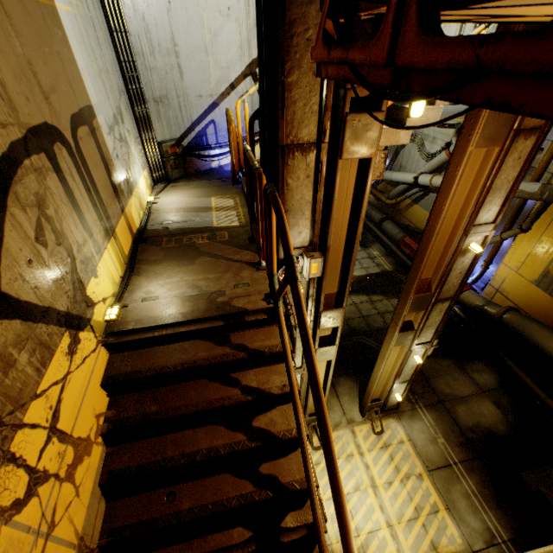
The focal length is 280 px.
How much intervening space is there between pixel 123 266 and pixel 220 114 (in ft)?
16.0

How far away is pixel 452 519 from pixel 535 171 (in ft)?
34.2

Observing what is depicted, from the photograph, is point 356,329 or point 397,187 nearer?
point 356,329

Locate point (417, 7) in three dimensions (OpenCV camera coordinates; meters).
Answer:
(0.56, -1.07, 1.10)

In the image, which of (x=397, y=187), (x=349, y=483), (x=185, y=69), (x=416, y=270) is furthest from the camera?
(x=397, y=187)

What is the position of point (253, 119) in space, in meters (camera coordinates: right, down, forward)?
(-0.30, -2.04, 3.59)

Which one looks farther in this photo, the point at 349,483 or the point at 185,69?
the point at 349,483

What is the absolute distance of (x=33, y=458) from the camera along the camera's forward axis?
1805 millimetres

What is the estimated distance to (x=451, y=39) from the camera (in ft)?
3.19

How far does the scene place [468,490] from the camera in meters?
6.69

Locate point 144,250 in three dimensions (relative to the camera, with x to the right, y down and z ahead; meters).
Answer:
(-1.98, -0.40, 4.15)

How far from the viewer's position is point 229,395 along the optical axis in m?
2.87

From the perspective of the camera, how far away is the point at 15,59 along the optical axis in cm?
220

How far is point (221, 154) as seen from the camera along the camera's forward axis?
712 cm

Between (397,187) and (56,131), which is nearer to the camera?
(56,131)

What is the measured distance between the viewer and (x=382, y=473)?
22.9ft

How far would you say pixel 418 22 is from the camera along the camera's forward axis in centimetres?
111

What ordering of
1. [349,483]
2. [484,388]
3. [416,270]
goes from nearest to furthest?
[416,270] → [349,483] → [484,388]

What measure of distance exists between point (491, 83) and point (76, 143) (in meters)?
3.62

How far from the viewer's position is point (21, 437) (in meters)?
1.73

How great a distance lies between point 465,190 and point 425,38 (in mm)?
3708

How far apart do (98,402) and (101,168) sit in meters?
2.78

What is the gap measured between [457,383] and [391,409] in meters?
2.52
